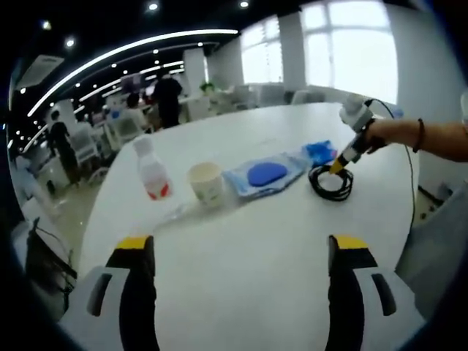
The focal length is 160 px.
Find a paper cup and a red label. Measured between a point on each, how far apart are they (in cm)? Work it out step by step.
Paper cup: at (207, 183), depth ≈ 26.8 cm
Red label: at (159, 191), depth ≈ 24.6 cm
Difference across the image ≈ 8.7 cm
Depth difference = 26.8 - 24.6 = 2.2 cm
Total distance = √(difference across the image² + depth difference²) = √(8.7² + 2.2²) = 9.0 cm
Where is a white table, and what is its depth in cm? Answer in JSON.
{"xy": [248, 292], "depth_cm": 16.5}
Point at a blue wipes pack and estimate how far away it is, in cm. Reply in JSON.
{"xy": [319, 152], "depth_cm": 44.6}
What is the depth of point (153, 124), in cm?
233.3
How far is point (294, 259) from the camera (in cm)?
20.1
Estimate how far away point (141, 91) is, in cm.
239.4
